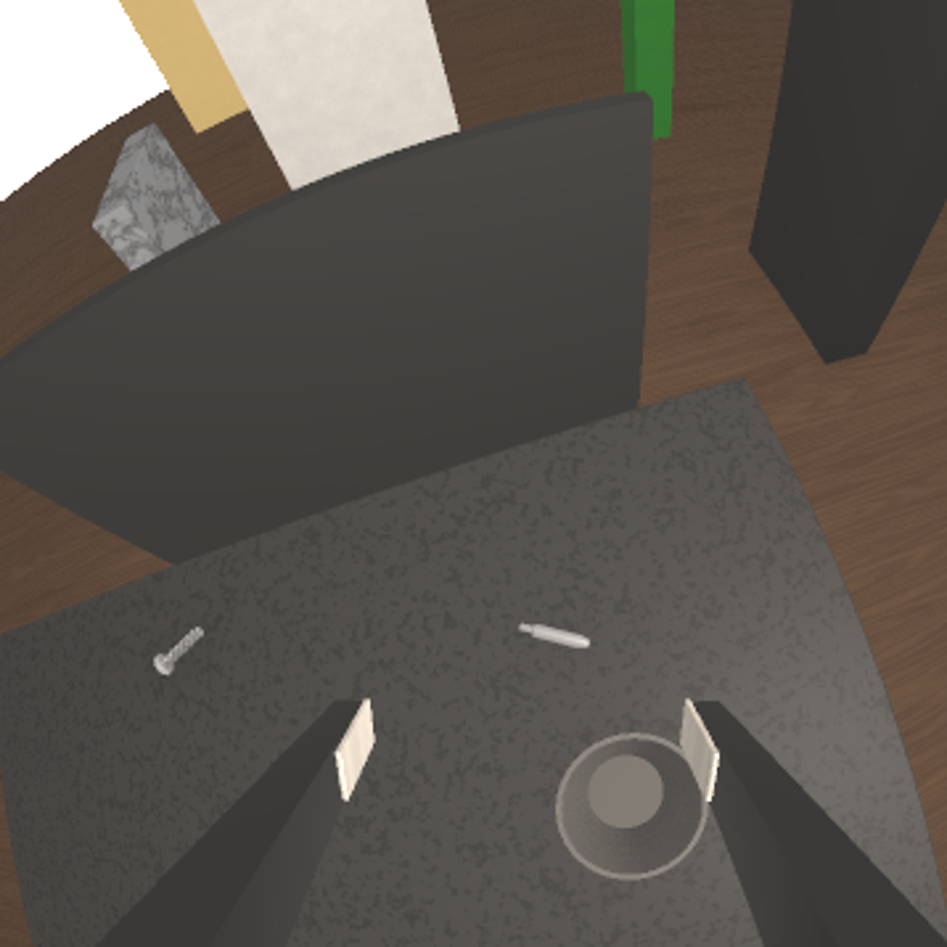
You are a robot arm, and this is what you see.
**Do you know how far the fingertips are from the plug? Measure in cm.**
29.3 cm

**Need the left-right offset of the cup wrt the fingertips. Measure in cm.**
7.1 cm to the right

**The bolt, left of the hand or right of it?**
left

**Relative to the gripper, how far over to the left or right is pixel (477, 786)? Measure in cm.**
3.4 cm to the left

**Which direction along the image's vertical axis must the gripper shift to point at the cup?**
down

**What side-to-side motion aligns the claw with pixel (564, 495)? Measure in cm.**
2.9 cm to the right

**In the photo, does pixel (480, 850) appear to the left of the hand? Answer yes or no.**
yes

